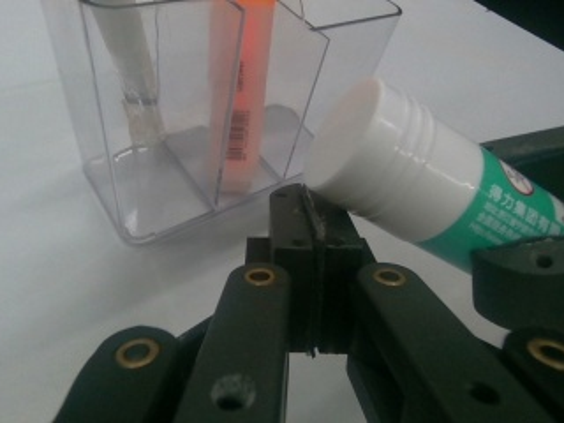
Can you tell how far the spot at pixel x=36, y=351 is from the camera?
12.6 centimeters
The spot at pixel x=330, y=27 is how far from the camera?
13.6 centimeters
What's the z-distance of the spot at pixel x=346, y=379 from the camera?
14.4 centimeters
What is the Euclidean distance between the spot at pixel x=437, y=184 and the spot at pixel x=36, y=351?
13.6 centimeters
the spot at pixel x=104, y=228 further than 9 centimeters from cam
yep
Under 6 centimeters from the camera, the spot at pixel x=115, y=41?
nope
